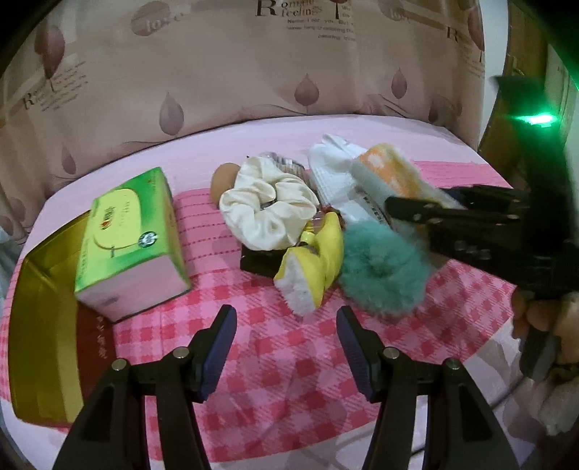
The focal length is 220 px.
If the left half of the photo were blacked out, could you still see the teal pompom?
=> Yes.
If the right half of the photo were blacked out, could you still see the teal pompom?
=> No.
